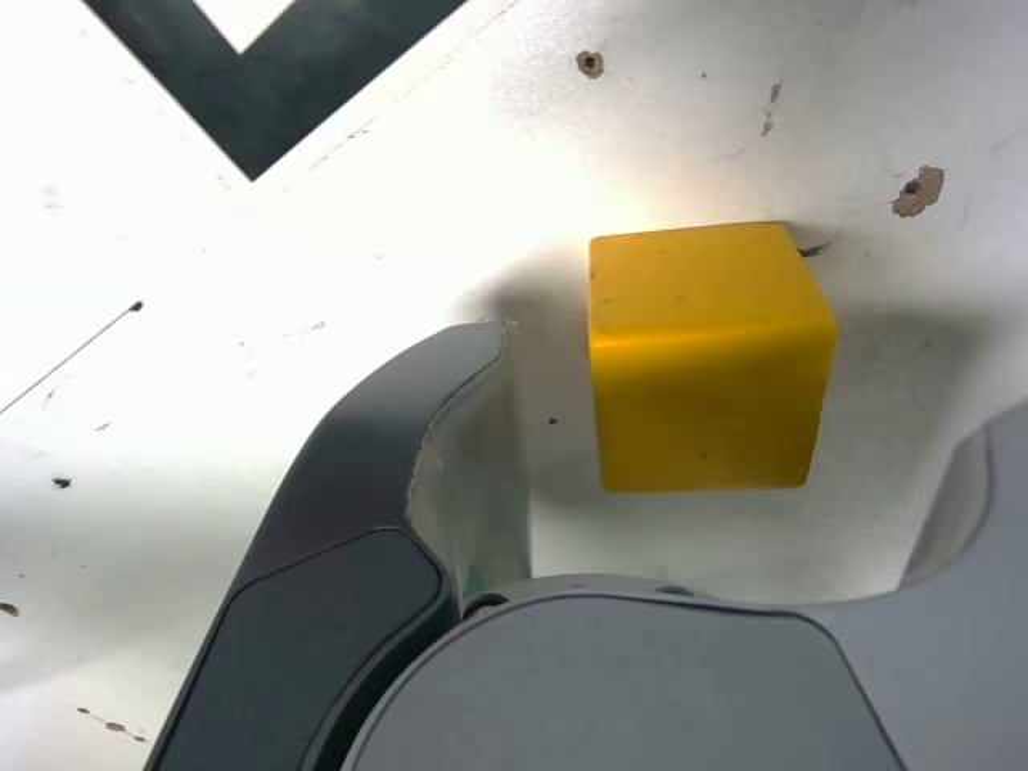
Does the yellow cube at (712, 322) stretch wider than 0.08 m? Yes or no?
no
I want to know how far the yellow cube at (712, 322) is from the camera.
The yellow cube at (712, 322) sits about 4.1 in away.
